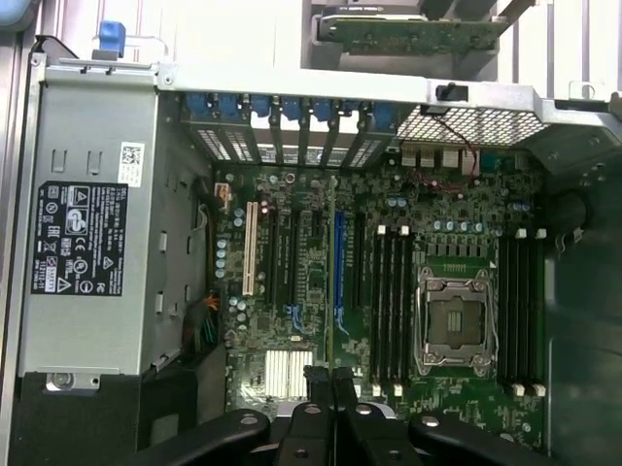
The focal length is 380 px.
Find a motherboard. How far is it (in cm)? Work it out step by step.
Location: (381, 272)
Edges: (220, 296), (541, 296)
Size in pixels = 541 - 220 = 321 px
Actual size ~ 31.0 cm
Depth = focal length * actual size / size in pixels = 380 * 31.0 / 321 = 36.7 cm
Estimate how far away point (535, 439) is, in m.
0.366
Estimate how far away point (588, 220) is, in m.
0.323
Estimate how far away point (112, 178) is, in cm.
21.8
